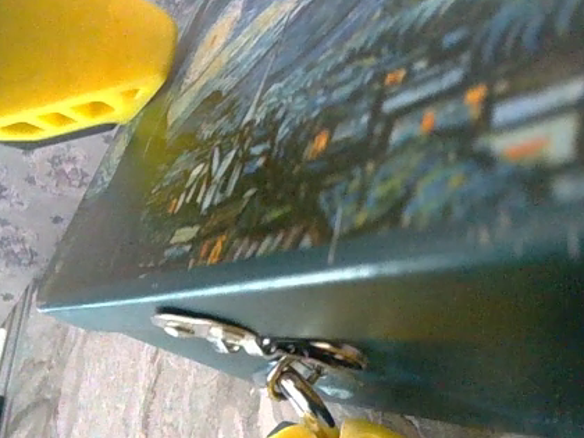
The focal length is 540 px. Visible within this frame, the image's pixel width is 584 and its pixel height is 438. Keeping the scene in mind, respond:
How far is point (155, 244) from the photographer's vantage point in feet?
0.292

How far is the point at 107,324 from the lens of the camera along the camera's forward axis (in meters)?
0.113

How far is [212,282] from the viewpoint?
6.7 centimetres

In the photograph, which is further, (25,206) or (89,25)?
(25,206)

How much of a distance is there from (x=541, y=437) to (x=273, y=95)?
0.252 ft

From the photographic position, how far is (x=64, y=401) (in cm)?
33.9

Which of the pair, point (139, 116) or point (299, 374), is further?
point (139, 116)

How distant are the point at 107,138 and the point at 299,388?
2.018 feet

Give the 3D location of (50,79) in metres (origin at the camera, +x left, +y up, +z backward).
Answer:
(0.062, 0.035, -0.144)

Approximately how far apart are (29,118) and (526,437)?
0.142m

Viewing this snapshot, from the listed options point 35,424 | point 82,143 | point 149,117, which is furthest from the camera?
point 82,143

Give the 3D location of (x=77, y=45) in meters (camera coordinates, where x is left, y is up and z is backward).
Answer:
(0.054, 0.044, -0.143)

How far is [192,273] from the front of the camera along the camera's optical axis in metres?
0.072

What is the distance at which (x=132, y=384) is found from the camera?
0.265 meters

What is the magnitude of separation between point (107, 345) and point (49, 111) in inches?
8.32

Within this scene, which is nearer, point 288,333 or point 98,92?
point 288,333

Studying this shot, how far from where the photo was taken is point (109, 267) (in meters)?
0.104

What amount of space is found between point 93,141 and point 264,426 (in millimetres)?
553

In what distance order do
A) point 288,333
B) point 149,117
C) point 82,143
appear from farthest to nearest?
point 82,143, point 149,117, point 288,333

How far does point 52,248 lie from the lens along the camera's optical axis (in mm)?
674

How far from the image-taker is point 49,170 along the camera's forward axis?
25.37 inches

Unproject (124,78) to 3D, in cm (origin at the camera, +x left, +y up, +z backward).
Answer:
(4.1, 3.5, -13.9)

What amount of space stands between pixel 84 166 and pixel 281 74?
2.055ft
